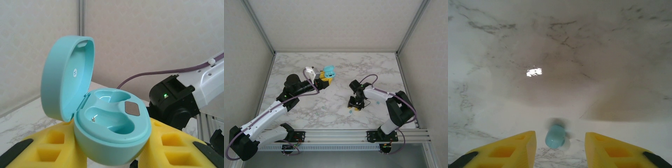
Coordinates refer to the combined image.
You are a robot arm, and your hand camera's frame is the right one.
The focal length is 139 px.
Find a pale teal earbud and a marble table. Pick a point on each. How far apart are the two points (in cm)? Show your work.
Pale teal earbud: pixel (555, 136), depth ≈ 10.6 cm
Marble table: pixel (553, 70), depth ≈ 8.5 cm
Offset across the image ≈ 4.9 cm
Depth offset = 10.6 - 8.5 = 2.1 cm
Straight-line distance = √(offset across the image² + depth offset²) = √(4.9² + 2.1²) = 5.3 cm
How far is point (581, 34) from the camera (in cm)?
6.9
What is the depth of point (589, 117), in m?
0.102
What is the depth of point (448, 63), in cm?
10.2
